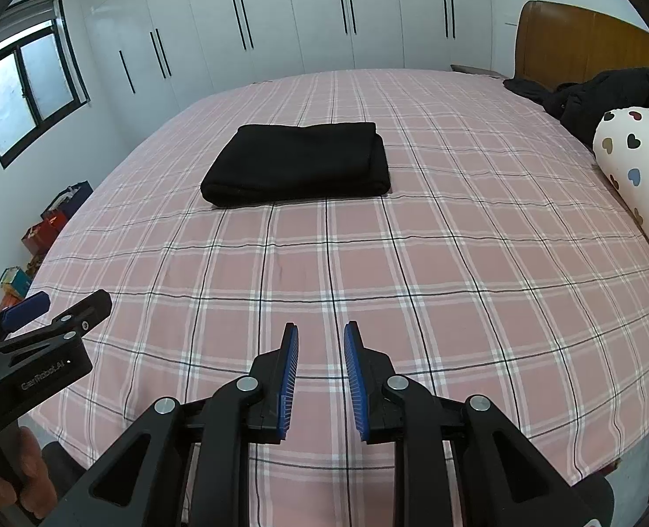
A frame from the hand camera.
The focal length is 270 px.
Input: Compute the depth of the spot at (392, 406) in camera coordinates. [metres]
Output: 0.075 metres
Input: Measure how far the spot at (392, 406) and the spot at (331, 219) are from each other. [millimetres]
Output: 323 millimetres
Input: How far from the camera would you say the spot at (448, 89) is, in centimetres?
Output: 80.6 centimetres
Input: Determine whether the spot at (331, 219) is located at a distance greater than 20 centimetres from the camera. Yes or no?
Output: yes
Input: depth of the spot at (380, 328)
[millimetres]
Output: 265 millimetres
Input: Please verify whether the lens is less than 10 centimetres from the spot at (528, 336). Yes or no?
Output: no
